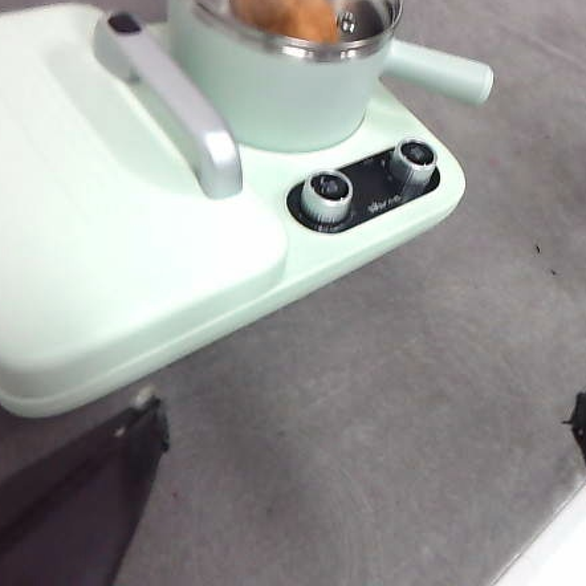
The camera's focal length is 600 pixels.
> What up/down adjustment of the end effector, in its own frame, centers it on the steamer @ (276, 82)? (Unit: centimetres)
4.8 cm up.
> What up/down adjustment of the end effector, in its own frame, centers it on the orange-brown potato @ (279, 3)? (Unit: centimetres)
9.5 cm up.
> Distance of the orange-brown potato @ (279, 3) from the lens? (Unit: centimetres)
38.9 cm.
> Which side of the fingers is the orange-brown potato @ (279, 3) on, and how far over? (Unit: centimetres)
6.1 cm left.
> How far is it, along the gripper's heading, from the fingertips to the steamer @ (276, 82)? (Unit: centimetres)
29.1 cm.
